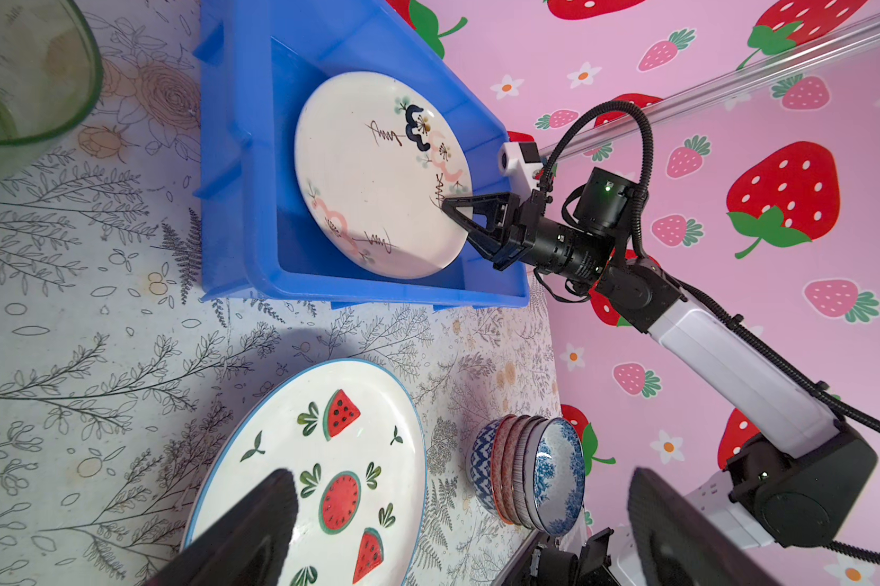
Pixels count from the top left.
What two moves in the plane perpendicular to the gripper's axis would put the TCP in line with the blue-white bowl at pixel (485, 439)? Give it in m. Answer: right: 0.029 metres / down: 0.266 metres
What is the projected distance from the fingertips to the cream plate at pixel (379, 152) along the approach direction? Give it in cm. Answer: 33.5 centimetres
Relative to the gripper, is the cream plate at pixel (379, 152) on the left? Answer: yep
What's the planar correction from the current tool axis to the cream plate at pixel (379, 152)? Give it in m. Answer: left: 0.086 metres / up: 0.035 metres
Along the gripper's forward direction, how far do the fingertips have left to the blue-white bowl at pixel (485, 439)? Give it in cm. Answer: 24.9 centimetres
